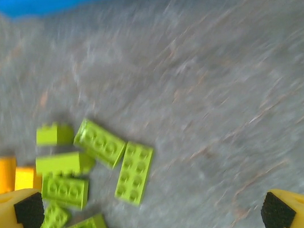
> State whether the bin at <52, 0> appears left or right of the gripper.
Left.
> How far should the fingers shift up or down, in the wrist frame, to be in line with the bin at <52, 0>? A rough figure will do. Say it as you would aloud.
Up by eight centimetres.
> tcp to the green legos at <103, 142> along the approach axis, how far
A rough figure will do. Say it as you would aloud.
Fifteen centimetres.
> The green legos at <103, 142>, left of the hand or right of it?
Left.
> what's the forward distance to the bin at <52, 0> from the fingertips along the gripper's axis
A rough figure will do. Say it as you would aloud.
Twenty-four centimetres.
